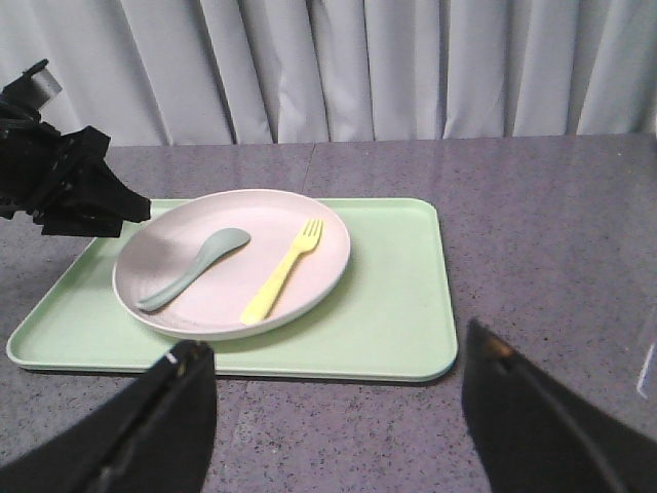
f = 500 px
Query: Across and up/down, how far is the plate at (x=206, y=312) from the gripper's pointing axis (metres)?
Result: left: 0.112 metres, down: 0.156 metres
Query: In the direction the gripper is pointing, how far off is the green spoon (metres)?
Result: 0.390 metres
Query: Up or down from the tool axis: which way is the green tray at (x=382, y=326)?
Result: down
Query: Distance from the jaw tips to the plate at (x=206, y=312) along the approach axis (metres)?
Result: 0.305 metres
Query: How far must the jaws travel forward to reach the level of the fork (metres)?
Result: 0.397 metres
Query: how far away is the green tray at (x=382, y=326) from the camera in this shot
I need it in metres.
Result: 0.433 metres
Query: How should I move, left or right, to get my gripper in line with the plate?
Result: left
